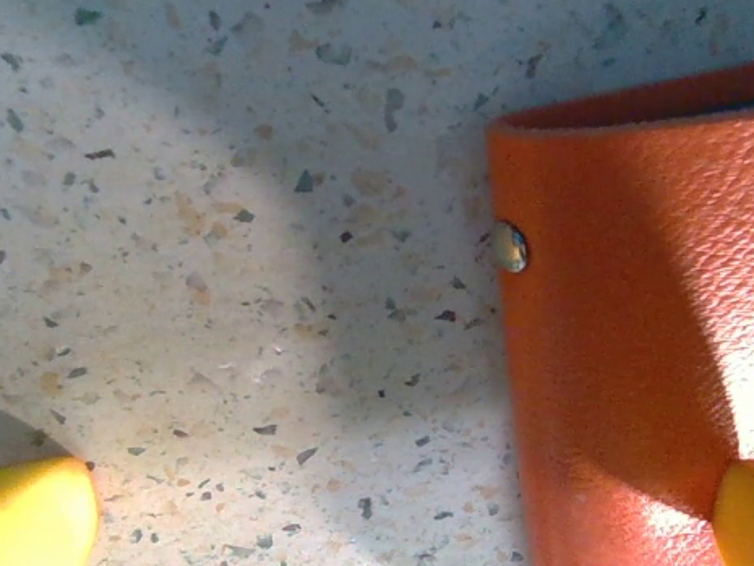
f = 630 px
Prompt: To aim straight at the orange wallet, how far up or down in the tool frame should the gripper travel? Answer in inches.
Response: 1.0 inches up

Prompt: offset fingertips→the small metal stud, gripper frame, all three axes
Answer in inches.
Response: 0.5 inches to the right, 1.6 inches up and 0.0 inches back

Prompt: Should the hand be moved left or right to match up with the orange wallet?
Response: right

